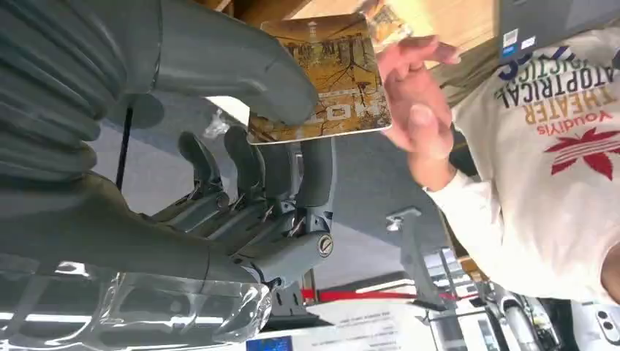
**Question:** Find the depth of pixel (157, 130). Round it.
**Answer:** 157 cm

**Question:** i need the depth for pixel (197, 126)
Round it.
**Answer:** 161 cm

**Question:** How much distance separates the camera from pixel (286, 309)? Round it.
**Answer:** 116 cm

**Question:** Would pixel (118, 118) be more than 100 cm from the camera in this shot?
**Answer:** Yes

